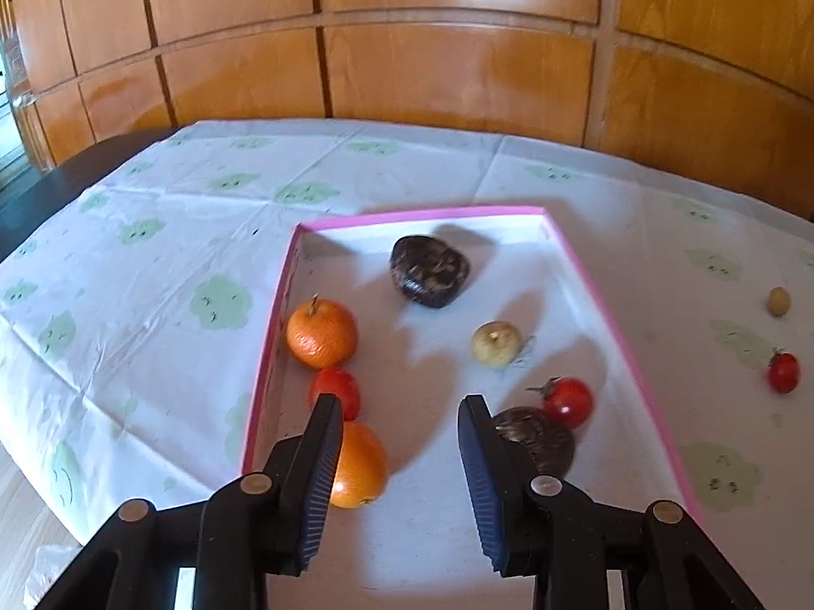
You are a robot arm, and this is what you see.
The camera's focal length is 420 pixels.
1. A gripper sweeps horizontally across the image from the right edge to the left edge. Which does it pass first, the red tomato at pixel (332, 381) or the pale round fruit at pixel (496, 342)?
The pale round fruit.
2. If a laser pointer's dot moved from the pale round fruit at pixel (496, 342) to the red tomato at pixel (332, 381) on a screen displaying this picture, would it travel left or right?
Left.
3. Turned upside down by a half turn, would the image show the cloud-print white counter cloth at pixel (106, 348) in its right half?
Yes.
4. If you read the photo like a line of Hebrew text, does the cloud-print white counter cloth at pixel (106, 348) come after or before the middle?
After.
